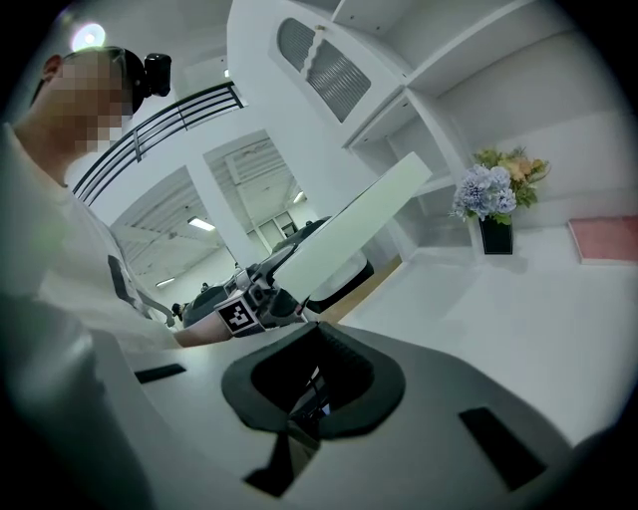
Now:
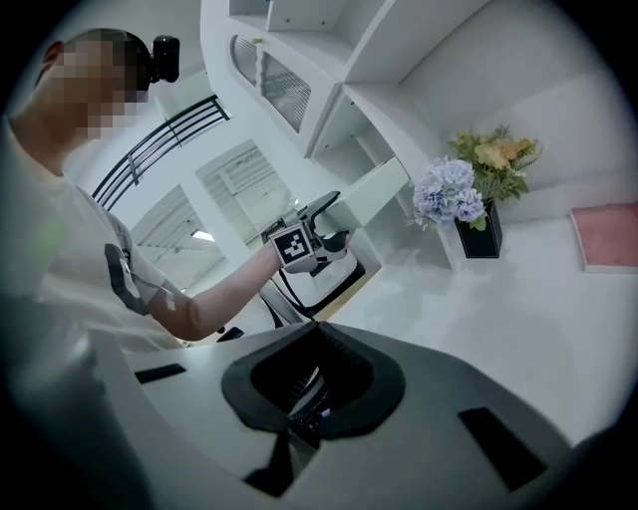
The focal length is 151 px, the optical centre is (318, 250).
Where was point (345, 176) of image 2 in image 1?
[377, 170]
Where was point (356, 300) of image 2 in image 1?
[381, 290]
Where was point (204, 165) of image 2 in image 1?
[213, 150]
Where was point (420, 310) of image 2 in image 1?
[452, 295]
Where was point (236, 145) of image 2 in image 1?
[248, 134]
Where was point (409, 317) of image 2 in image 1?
[443, 301]
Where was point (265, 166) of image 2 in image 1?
[274, 159]
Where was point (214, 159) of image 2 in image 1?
[224, 145]
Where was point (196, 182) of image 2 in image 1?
[203, 165]
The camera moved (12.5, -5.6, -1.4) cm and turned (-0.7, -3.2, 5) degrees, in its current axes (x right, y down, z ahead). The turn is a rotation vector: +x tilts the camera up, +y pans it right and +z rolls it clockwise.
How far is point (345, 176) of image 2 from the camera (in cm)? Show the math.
Match in image 1: (377, 170)
Lens distortion: too large to triangulate
Estimated depth ≈ 49.5 cm
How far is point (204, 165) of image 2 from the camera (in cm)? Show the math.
Match in image 1: (213, 150)
Lens distortion: too large to triangulate
Estimated depth ≈ 136.5 cm
